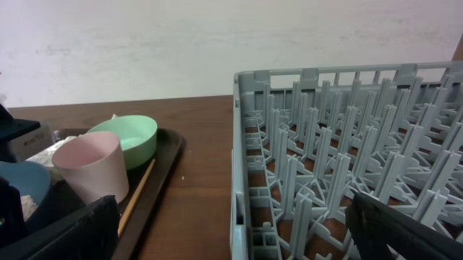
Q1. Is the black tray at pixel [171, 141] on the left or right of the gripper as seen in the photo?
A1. left

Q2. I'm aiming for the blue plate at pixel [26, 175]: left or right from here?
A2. left

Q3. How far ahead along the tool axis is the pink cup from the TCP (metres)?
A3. 0.150

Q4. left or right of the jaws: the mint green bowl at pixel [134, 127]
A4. left

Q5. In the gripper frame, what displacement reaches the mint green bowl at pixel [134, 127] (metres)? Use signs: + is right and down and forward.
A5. (-0.179, 0.107, 0.323)

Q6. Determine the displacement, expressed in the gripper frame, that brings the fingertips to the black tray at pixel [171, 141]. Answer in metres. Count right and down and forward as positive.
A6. (-0.110, 0.129, 0.311)

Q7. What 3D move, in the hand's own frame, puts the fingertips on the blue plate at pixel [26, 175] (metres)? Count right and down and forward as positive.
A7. (-0.285, 0.123, 0.194)

